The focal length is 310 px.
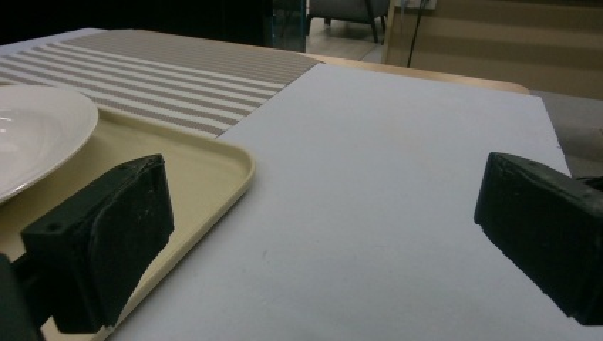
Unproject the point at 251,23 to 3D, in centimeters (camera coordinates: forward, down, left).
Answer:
(150.2, -71.7, 24.4)

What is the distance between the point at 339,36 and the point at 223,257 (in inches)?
141.17

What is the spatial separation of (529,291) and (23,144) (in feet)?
1.223

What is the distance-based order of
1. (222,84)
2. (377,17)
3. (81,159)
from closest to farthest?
(81,159) → (222,84) → (377,17)

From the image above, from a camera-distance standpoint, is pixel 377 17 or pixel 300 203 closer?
pixel 300 203

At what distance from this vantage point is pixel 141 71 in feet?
1.381

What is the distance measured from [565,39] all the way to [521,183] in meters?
1.538

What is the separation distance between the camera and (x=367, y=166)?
250 millimetres

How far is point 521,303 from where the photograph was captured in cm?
15.4

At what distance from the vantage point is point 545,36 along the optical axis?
1189 mm

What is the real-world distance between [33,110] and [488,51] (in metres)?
1.504

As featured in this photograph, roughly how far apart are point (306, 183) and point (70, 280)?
18.3 centimetres

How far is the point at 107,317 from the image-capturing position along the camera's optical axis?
62mm

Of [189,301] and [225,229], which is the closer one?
[189,301]

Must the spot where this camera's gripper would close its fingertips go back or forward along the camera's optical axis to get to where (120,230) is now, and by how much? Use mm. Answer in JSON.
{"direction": "back", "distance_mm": 46}

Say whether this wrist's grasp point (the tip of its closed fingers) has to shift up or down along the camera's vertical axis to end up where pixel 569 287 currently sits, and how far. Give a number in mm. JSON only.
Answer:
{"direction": "down", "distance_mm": 18}

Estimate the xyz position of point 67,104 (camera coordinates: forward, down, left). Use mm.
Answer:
(262, -56, 200)

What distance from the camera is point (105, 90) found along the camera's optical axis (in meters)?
0.370

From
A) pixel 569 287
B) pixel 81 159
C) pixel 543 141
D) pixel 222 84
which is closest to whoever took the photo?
pixel 569 287

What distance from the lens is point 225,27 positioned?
4.656 ft

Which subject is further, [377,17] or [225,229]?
[377,17]

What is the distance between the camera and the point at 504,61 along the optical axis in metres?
1.277

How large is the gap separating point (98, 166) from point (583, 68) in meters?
1.624

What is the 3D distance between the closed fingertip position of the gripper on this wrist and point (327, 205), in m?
0.104

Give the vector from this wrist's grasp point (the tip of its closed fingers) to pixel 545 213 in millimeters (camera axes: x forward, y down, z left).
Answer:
(-42, 3, -47)

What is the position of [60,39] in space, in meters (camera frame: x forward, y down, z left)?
(0.560, -0.240, 0.439)

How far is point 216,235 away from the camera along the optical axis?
0.631ft
